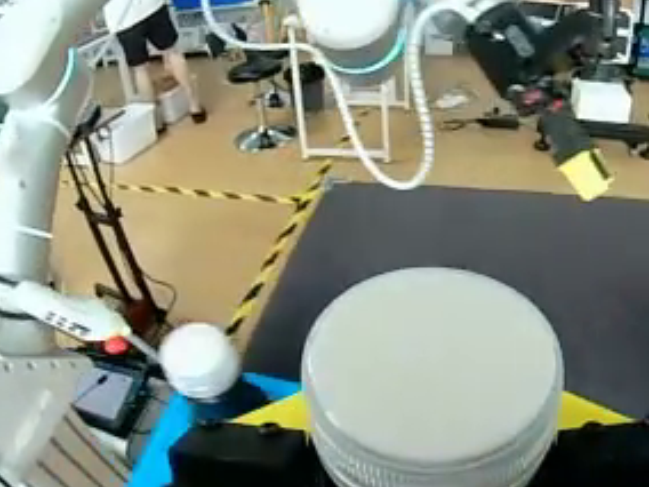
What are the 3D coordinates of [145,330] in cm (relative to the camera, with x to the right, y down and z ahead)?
(-62.6, 29.4, 156.5)

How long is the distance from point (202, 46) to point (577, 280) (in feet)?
14.03

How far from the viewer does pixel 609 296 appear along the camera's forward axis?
0.49 m

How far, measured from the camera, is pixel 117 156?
2.66 meters

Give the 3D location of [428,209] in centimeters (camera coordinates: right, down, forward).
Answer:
(14.8, -4.9, 68.2)

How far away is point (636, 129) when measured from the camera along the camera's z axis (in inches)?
80.10

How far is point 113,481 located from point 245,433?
0.72 metres

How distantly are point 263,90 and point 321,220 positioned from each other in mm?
2341

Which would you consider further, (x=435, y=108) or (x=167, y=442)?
(x=435, y=108)

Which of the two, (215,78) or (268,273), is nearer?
(268,273)

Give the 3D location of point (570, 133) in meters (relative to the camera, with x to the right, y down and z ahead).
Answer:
(0.190, -0.087, 0.338)

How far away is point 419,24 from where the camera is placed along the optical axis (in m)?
0.41

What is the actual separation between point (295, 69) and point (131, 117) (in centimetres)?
117.6

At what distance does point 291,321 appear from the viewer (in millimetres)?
547

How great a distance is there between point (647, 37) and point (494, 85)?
12.180ft

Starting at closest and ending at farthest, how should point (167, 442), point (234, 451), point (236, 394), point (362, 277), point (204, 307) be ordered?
point (234, 451), point (236, 394), point (167, 442), point (362, 277), point (204, 307)

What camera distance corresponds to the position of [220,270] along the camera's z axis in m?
1.84

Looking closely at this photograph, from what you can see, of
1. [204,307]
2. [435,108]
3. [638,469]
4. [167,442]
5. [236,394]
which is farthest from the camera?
[435,108]

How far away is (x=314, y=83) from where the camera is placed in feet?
9.08

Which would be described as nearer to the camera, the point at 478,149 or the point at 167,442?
the point at 167,442

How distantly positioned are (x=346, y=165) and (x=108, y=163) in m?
1.49

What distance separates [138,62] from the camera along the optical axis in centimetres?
270.8

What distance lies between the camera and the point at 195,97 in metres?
3.08
